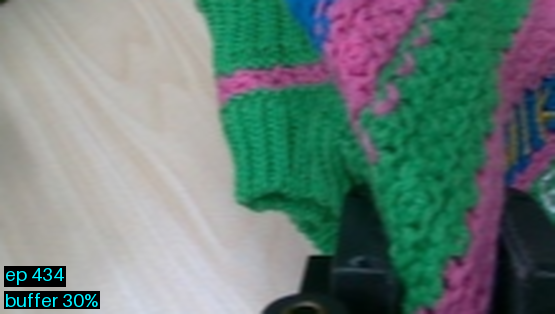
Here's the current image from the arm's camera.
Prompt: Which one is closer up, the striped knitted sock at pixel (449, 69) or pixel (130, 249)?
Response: The striped knitted sock at pixel (449, 69)

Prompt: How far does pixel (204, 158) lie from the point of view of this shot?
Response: 259 mm

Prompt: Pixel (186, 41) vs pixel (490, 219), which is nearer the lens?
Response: Pixel (490, 219)

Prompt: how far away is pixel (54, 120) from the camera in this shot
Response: 303 mm

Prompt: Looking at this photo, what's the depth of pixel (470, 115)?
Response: 78 mm

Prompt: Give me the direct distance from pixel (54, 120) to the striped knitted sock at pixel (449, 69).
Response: 261 mm

